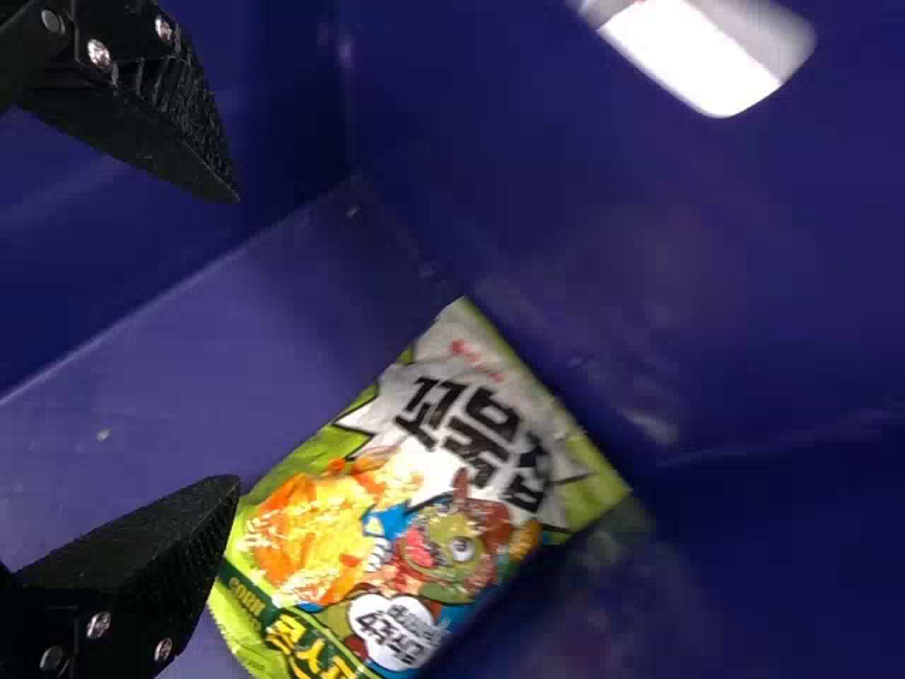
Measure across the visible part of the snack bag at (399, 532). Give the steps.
True size ≈ 14.3 cm
Opposite edges: (314, 434), (472, 617)
Size in pixels = sqrt((472 - 314)^2 + (617 - 434)^2) = 242 px
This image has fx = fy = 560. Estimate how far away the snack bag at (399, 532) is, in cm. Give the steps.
Distance from the camera = focal length * true size / size in pixels = 560 * 14.3 / 242 = 33.1 cm
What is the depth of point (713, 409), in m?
0.279
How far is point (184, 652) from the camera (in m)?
0.326
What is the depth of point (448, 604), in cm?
29.8
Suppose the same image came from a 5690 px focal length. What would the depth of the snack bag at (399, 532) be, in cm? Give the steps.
Distance from the camera = focal length * true size / size in pixels = 5690 * 14.3 / 242 = 336.2 cm
